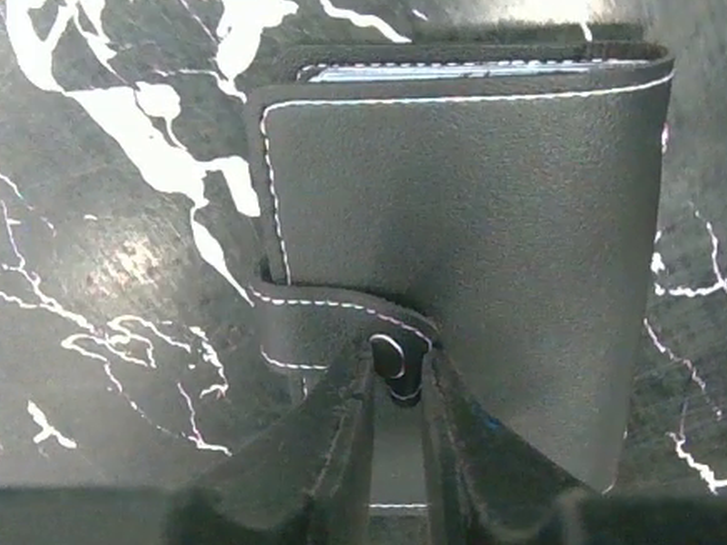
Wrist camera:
| the surface at x=709, y=125 range from camera | 5.7 inches |
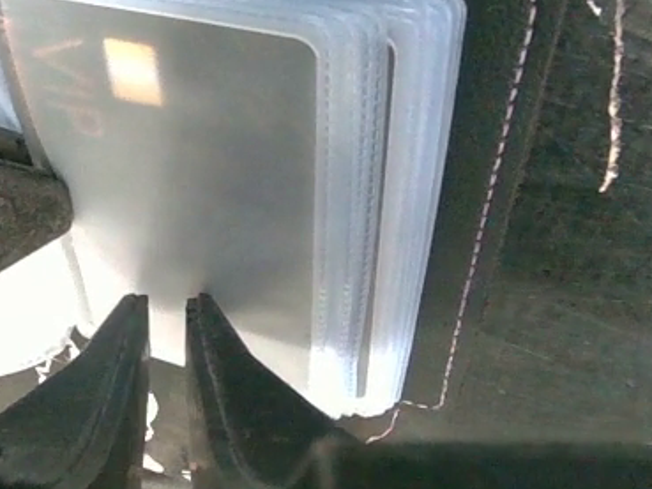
| the surface at x=246, y=140 range from camera | 4.6 inches |
